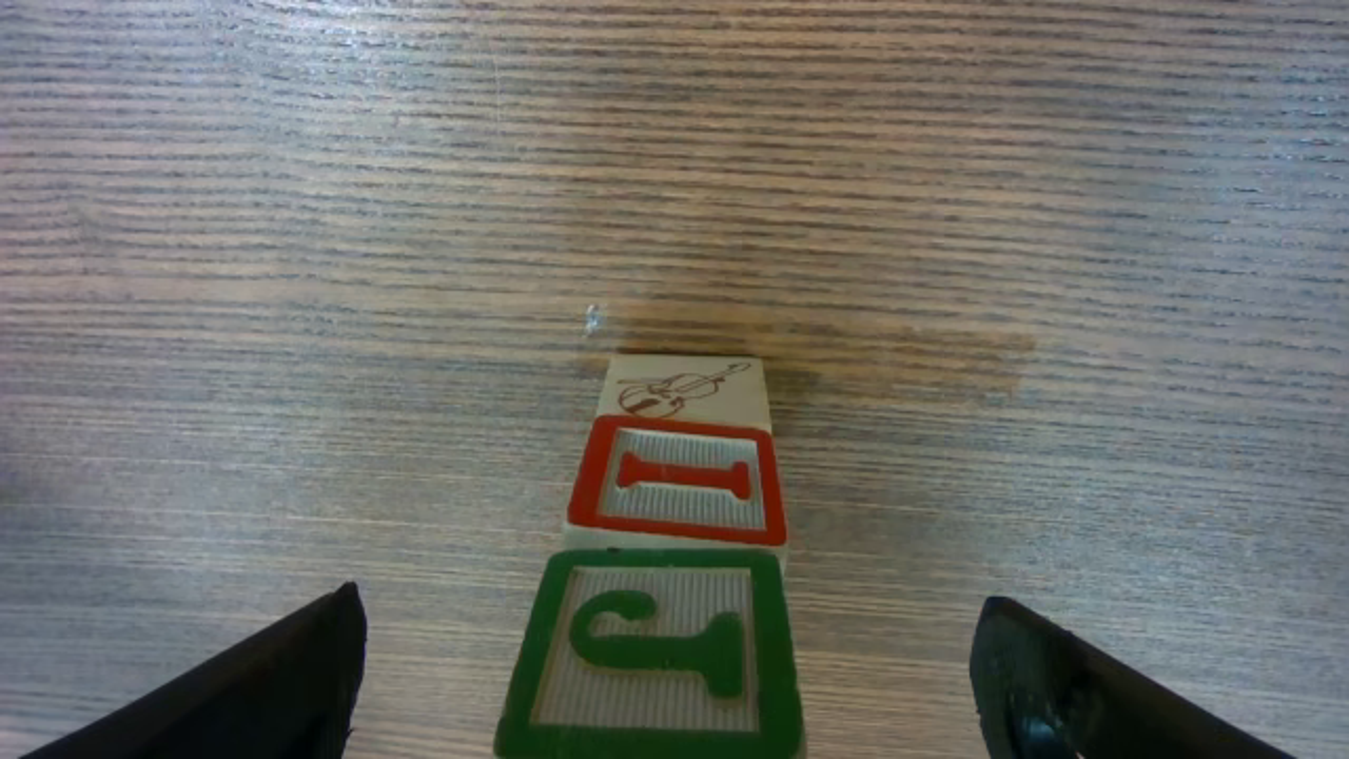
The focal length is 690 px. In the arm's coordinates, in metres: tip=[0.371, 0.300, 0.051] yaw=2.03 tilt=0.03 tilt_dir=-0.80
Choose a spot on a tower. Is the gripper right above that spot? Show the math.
Tower: pixel (669, 553)
Going straight down, the gripper lands at: (678, 420)
Gap right in the image ~ 0.000 m
Gap up in the image ~ 0.014 m, after correcting for the viewing angle (in raw pixels, the point is below the landing spot)
Image right, in the arm's axes = (cos(yaw), sin(yaw)) = (cos(2.03), sin(2.03)) = (-0.443, 0.896)
Image up, in the arm's axes = (-sin(yaw), cos(yaw)) = (-0.896, -0.443)
Move = gap right * image right + gap up * image up = 0.000 * (-0.443, 0.896) + 0.014 * (-0.896, -0.443) = (-0.013, -0.006) m
Target = tip + move = (0.371, 0.300) + (-0.013, -0.006) = (0.358, 0.294) m
Distance to move = sqrt((-0.013)**2 + (-0.006)**2) = 0.014 m
Lined up (within 0.02 m)? 0.014 < 0.02, so yes
